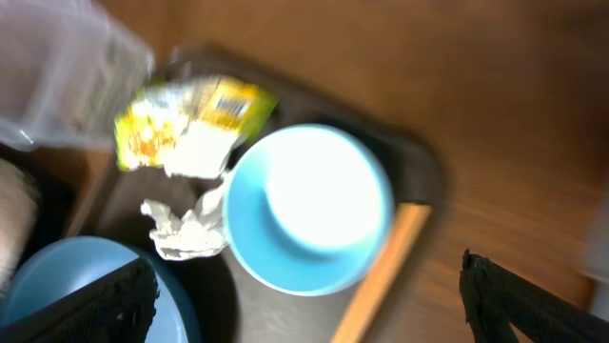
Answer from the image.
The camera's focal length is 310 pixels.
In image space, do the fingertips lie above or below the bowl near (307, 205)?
Below
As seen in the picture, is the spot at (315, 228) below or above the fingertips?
Above
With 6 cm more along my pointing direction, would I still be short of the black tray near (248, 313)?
Yes
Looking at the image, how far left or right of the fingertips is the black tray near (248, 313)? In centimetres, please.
4.8 cm left
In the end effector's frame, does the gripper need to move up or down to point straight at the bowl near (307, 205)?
Down
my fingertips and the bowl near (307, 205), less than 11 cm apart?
No
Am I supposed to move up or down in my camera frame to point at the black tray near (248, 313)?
Down
